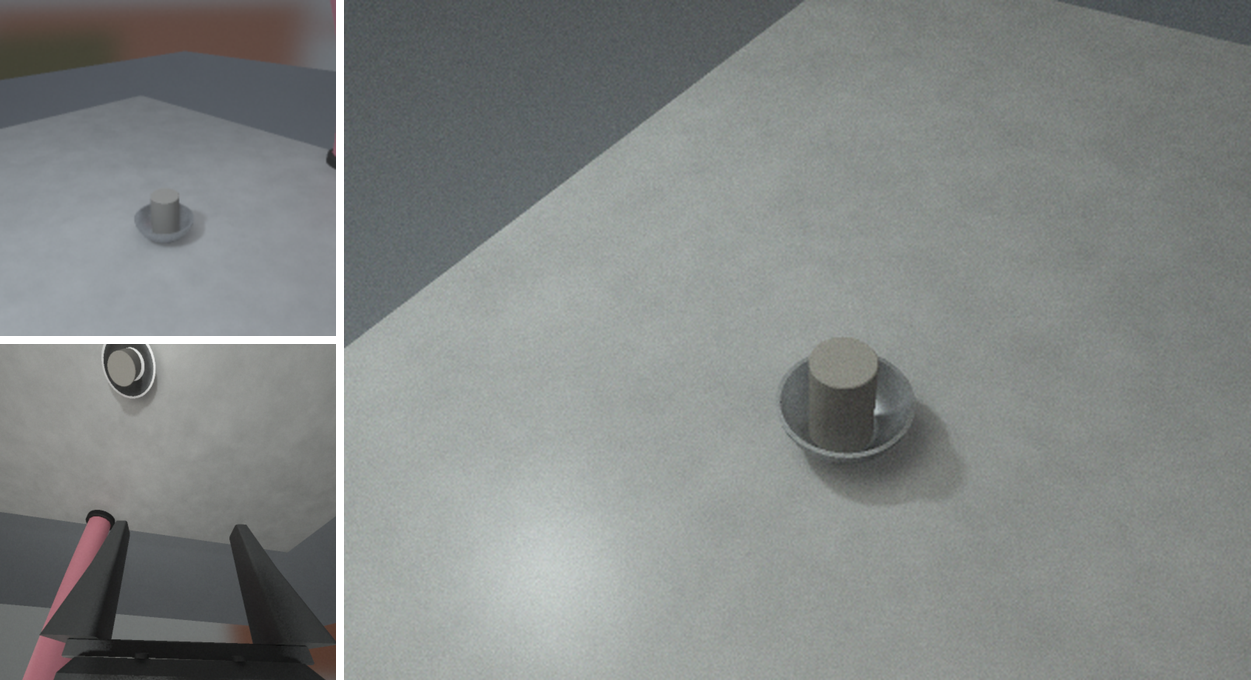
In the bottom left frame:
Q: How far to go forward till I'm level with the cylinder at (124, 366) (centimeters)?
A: 23.8 cm.
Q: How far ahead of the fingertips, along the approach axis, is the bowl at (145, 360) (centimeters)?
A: 29.8 cm.
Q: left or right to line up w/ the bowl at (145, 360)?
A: Left.
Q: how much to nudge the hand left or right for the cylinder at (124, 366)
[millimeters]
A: 73 mm to the left.
